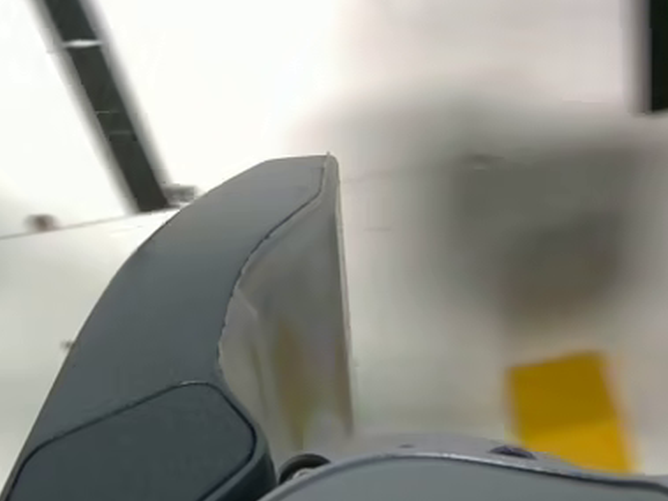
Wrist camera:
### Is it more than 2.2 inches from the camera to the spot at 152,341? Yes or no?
Yes

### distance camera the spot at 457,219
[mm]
257 millimetres

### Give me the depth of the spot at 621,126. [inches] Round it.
9 inches

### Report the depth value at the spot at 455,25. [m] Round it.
0.22 metres

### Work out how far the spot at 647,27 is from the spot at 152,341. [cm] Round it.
19 centimetres

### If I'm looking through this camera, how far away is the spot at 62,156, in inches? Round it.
10 inches

